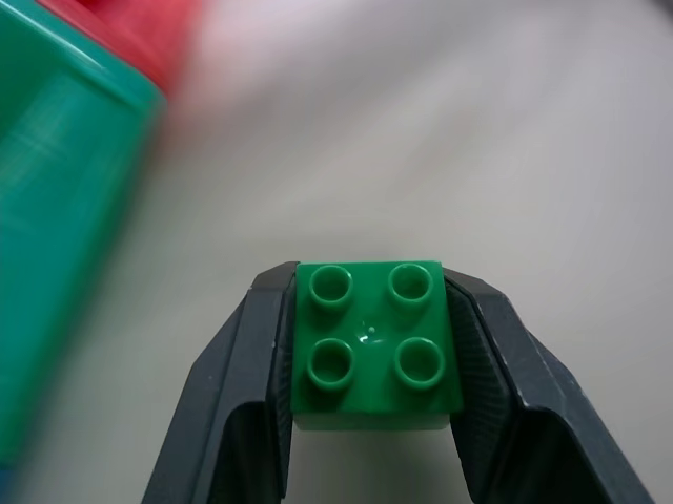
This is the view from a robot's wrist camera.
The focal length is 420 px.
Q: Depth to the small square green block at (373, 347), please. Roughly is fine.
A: 77 millimeters
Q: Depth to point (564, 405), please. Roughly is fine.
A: 57 millimeters
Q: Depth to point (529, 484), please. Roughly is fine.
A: 61 millimeters
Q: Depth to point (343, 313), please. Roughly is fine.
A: 81 millimeters
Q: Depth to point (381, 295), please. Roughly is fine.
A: 82 millimeters
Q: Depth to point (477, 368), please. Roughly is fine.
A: 66 millimeters
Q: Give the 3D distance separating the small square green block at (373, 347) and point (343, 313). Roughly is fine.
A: 9 millimeters
